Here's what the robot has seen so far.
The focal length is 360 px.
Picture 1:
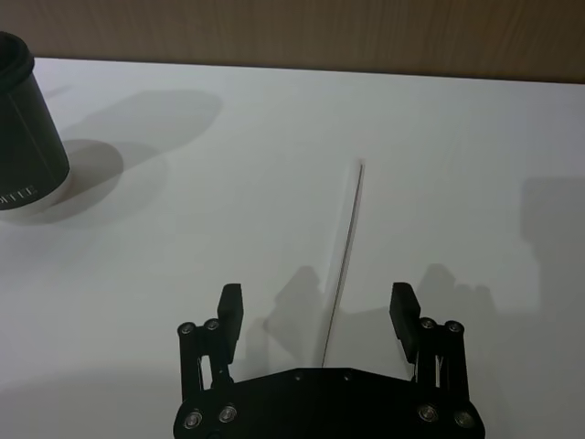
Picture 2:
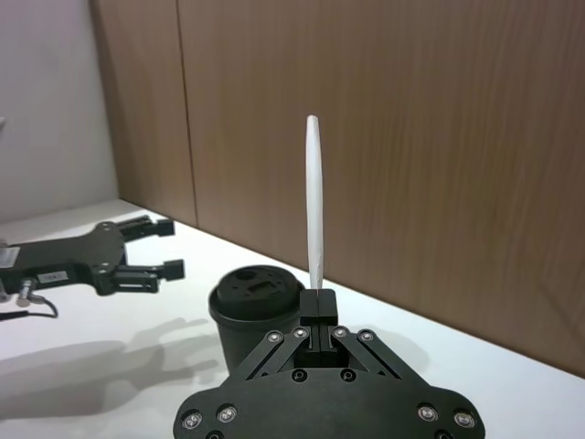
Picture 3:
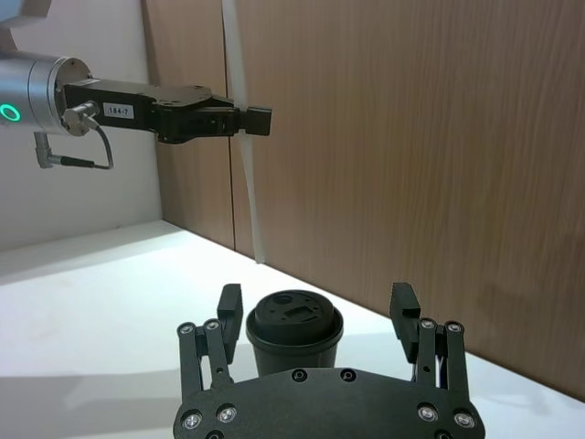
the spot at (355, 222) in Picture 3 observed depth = 52.0 centimeters
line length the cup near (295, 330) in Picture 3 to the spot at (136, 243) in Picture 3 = 65.1 centimeters
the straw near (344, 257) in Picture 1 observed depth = 23.3 centimeters
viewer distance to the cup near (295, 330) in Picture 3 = 29.7 centimeters
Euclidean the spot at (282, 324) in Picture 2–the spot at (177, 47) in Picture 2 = 49.6 centimeters
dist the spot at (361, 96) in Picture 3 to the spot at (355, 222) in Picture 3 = 17.2 centimeters
